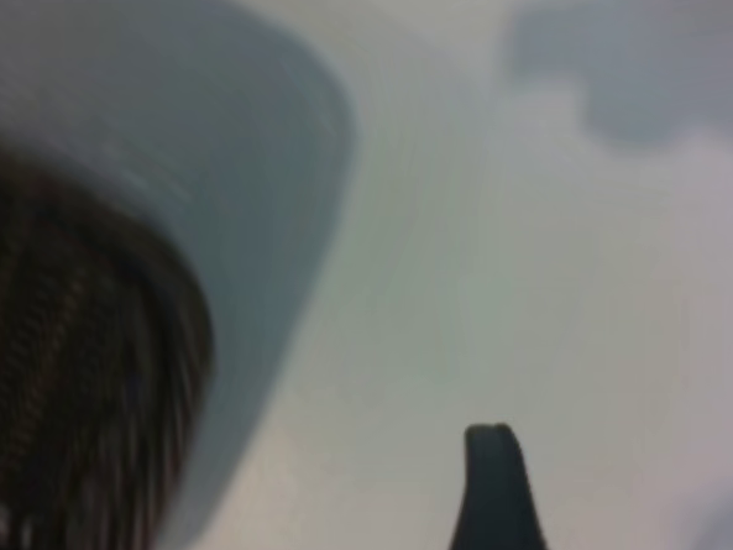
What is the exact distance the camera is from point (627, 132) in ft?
0.84

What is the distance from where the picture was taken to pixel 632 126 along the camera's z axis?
0.26 m

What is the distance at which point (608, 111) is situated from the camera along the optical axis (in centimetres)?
25.5

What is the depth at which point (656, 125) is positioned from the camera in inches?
10.02

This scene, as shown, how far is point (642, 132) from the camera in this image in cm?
25.5

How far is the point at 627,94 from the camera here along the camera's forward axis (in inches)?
9.99

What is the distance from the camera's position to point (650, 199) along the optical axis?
258mm
